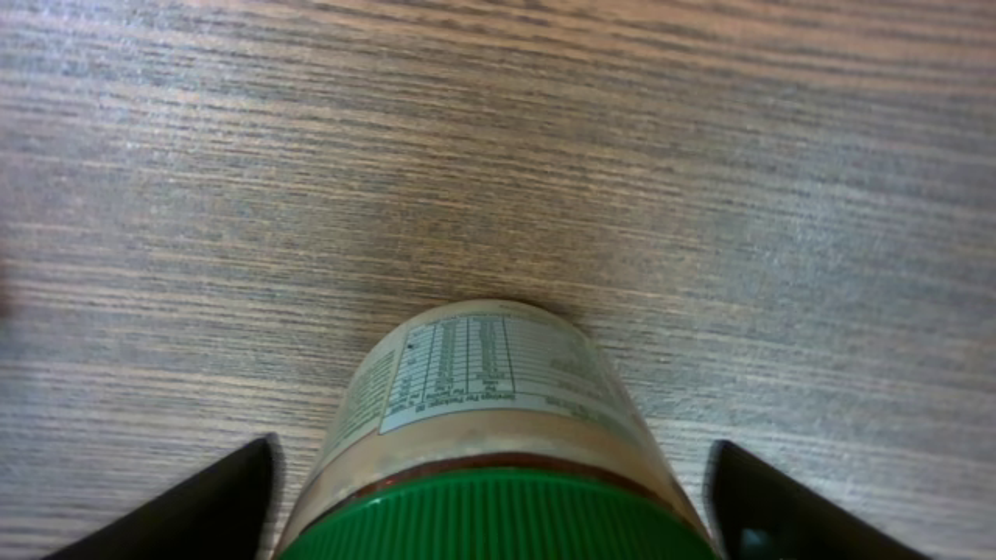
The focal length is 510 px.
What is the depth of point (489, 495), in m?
0.06
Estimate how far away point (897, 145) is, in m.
0.11
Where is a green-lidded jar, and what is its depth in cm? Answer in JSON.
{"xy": [492, 458], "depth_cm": 6.7}
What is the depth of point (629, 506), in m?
0.07
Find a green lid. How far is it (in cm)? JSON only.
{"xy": [483, 512], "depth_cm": 6.0}
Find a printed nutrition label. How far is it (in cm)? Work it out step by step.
Pixel: (486, 363)
Endpoints: (397, 373), (605, 377)
Span in the image = sqrt((605 - 397)**2 + (377 - 373)**2) = 208 px
Real span ~ 4.0 cm
Distance from the camera = focal length * real span / span in the image = 510 * 4.0 / 208 = 9.8 cm
